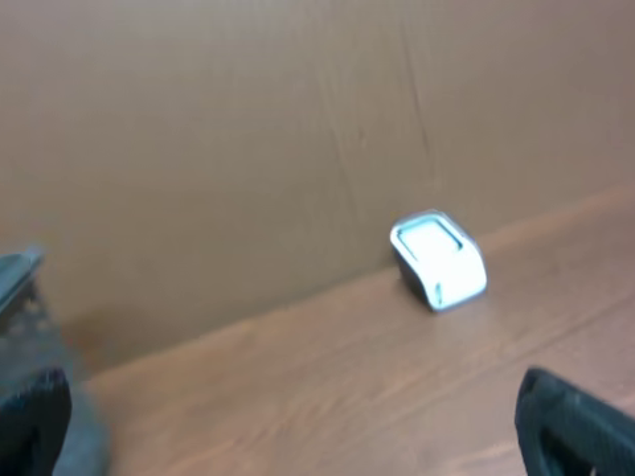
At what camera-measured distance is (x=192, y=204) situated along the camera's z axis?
2.234 ft

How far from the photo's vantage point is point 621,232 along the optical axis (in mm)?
643

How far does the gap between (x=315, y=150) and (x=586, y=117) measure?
0.453 metres

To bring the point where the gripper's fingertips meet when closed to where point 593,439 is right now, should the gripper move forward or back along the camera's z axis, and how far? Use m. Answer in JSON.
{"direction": "back", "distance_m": 0.022}

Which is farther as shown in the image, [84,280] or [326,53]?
[84,280]

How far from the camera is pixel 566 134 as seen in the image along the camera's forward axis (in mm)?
740

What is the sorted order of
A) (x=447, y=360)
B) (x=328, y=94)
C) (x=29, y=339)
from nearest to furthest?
(x=29, y=339), (x=447, y=360), (x=328, y=94)

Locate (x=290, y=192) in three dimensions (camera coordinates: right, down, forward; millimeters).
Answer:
(-45, -74, 698)

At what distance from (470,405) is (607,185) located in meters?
0.538

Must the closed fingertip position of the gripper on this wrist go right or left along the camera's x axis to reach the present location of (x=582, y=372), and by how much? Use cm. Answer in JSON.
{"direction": "right", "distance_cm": 27.6}

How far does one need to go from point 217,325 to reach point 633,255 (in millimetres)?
638

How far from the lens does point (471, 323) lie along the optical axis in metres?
0.567

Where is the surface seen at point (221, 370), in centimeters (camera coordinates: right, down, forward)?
(-14.4, 19.8, 63.2)

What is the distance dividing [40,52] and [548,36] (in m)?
0.747

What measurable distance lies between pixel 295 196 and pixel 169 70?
0.871 ft

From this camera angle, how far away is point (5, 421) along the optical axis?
0.065 m

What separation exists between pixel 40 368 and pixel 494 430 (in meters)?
0.441

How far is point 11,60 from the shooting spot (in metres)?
0.566

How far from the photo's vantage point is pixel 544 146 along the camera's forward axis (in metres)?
0.741

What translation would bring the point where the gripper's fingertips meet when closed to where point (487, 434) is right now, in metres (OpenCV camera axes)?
(0.169, 0.154, 0.325)

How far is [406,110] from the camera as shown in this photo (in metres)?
0.681

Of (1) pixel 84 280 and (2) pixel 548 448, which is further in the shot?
(1) pixel 84 280

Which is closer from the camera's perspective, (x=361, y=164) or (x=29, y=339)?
(x=29, y=339)

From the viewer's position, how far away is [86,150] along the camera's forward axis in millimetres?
625

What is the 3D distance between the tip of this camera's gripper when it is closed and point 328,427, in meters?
0.426

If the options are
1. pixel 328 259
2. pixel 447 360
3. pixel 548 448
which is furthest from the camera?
pixel 328 259

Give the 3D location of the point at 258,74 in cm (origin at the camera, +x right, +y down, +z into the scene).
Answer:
(-8.7, -23.9, 62.2)
